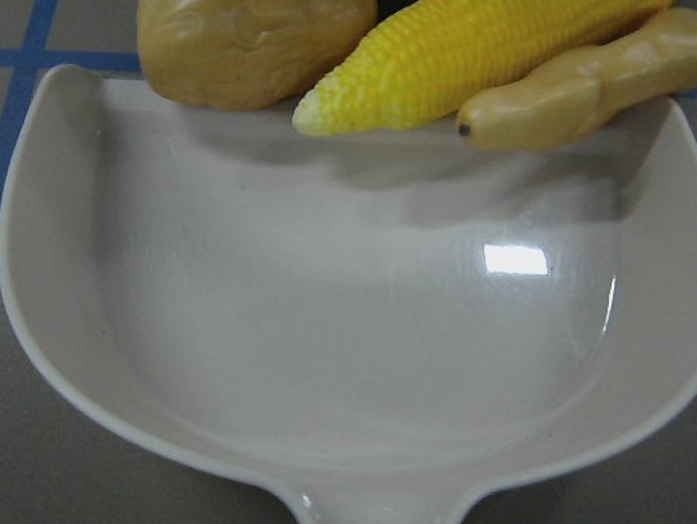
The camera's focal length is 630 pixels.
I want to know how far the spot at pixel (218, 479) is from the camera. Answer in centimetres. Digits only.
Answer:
19.9
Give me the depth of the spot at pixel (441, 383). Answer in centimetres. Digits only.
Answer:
21.6
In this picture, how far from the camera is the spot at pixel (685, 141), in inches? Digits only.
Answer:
9.0
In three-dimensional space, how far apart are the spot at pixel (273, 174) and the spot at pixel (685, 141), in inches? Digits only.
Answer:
6.0
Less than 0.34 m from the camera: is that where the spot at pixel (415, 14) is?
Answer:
Yep
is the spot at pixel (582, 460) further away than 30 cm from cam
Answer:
Nope
